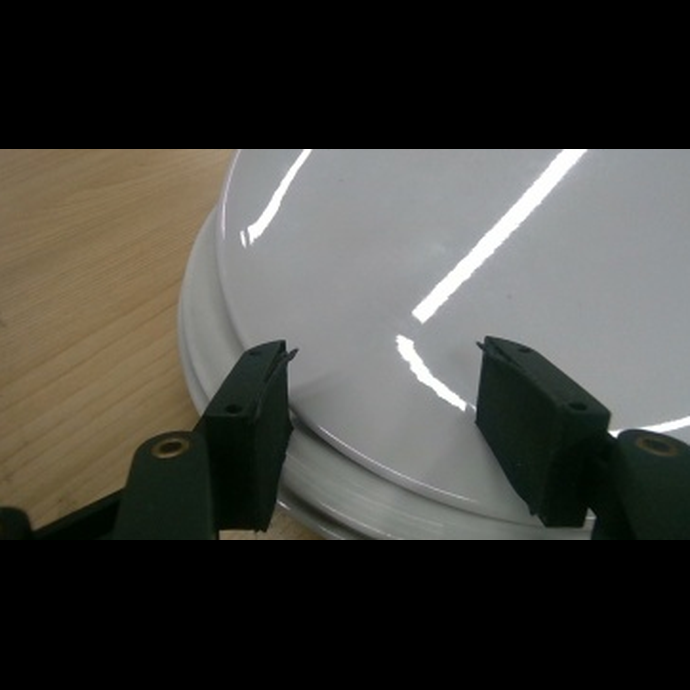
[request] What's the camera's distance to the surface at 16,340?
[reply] Roughly 16.0 cm.
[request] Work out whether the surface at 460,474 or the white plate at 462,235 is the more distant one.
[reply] The white plate at 462,235 sits farther back.
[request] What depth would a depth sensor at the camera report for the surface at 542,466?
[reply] 7.0 cm, roughly.
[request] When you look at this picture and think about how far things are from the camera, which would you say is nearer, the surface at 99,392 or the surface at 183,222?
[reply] The surface at 99,392 is closest.
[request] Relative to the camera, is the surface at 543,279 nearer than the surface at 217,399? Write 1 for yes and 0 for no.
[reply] 0
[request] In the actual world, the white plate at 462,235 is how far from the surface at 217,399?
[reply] ~11.1 cm
